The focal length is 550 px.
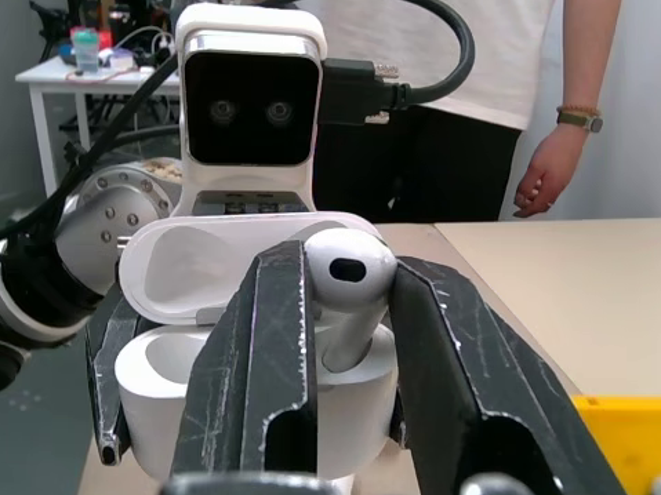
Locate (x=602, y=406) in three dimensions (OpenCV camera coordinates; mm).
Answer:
(171, 100, 349)

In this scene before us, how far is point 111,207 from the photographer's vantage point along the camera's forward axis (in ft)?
0.789

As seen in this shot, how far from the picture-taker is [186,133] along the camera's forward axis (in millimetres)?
161

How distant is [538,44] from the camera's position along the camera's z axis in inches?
33.90

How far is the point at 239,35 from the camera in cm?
15.0

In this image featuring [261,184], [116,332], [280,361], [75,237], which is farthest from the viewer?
[75,237]

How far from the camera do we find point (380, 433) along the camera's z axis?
0.387 feet

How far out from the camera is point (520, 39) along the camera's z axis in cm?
84.8

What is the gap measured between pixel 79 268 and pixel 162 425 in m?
0.183

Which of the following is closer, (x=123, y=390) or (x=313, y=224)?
(x=123, y=390)

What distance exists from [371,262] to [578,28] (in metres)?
0.924

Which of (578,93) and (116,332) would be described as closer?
(116,332)

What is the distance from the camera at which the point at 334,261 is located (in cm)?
9.6

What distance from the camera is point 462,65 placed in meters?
0.191

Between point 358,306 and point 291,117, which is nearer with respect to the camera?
point 358,306

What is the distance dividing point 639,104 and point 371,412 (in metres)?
1.014

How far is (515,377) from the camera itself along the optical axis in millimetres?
66

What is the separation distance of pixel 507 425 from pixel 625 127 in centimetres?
105.7

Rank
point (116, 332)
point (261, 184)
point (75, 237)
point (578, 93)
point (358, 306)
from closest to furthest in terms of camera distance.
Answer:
point (358, 306) < point (116, 332) < point (261, 184) < point (75, 237) < point (578, 93)

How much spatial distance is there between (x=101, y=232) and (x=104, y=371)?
14.6 cm

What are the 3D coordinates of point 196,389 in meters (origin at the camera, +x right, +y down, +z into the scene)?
(-0.015, 0.016, 0.063)

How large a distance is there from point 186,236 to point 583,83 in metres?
0.906

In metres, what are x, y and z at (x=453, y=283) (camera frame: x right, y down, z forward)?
(0.018, 0.005, 0.082)
